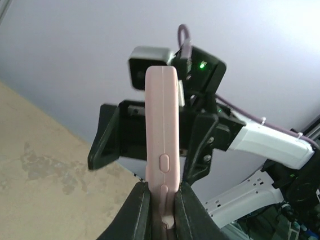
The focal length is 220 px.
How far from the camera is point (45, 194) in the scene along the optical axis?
1.578 feet

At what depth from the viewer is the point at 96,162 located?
20.0cm

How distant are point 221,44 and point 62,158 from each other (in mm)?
569

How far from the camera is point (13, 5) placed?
0.649 meters

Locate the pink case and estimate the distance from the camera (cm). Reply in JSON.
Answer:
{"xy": [162, 127], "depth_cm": 8.1}

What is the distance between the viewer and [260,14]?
637 mm

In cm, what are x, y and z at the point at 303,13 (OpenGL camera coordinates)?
(41.9, 31.2, -63.2)

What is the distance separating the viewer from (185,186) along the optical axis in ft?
0.277

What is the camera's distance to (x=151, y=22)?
2.150 feet

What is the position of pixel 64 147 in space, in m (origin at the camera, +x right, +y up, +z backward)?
(-0.274, -0.080, -0.631)

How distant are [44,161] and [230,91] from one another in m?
0.583

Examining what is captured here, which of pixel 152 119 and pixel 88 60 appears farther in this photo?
pixel 88 60

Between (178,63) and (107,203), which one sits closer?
(178,63)

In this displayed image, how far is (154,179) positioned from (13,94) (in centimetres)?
72.9

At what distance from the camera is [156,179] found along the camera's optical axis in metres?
0.081

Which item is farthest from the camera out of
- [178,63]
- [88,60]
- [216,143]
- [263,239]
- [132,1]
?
[263,239]

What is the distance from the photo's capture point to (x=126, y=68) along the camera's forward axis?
706 mm

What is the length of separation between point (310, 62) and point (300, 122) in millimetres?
198
